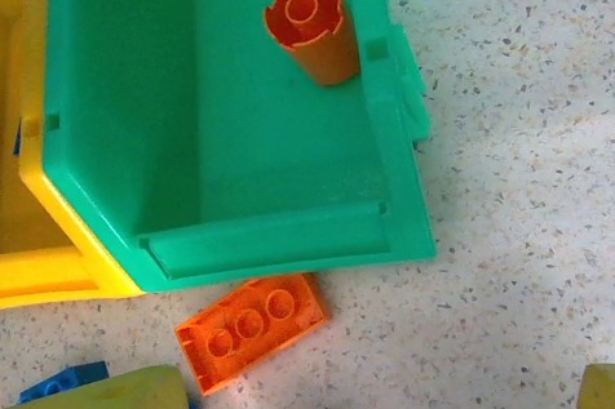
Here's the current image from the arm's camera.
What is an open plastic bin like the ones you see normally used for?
It is used for storing and sorting small items.

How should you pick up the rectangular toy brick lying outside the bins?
Grip it across its narrower sides

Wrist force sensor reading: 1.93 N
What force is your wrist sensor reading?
1.93 N

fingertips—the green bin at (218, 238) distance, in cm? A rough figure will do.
Around 11 centimetres to the green bin at (218, 238).

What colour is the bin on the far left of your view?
Yellow

